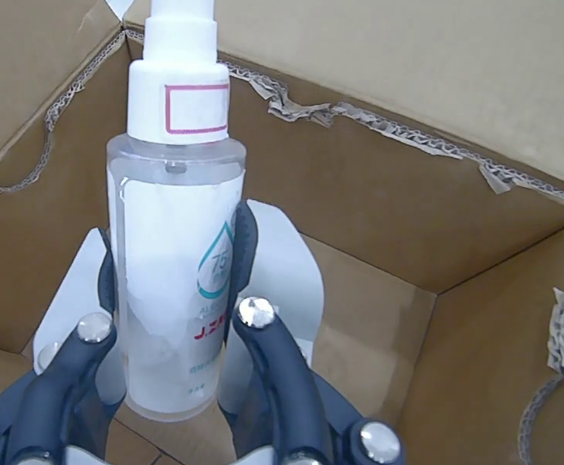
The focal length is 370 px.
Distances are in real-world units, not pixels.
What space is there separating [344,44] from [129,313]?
0.634ft

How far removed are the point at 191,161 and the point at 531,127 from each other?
20.3cm

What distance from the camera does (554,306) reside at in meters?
0.211

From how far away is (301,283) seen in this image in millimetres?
89

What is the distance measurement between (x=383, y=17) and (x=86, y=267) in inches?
8.62

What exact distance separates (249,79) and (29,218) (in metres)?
0.160

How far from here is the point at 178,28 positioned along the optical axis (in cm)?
8.1

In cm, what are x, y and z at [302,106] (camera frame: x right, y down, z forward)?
(1.2, -7.5, 23.0)

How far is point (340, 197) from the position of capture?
11.41 inches

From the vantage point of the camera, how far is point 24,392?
0.218 feet

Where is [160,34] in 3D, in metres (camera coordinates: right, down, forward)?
(-0.028, -0.046, 0.081)

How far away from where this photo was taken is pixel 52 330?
8.0cm

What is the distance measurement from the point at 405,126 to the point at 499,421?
0.513 ft

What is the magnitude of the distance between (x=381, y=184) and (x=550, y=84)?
0.333ft

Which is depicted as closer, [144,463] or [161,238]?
[161,238]

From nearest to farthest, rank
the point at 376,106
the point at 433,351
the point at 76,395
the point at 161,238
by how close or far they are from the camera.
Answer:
the point at 76,395 → the point at 161,238 → the point at 376,106 → the point at 433,351

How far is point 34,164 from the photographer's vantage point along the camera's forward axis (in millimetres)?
188

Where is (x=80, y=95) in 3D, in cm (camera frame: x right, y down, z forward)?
(-12.0, -8.1, 20.0)

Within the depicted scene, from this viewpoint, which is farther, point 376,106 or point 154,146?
point 376,106

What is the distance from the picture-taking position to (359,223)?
306 mm

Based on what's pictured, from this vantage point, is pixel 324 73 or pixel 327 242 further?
pixel 327 242

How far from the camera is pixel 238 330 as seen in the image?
0.274 feet

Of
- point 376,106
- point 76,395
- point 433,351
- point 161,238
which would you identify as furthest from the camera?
point 433,351
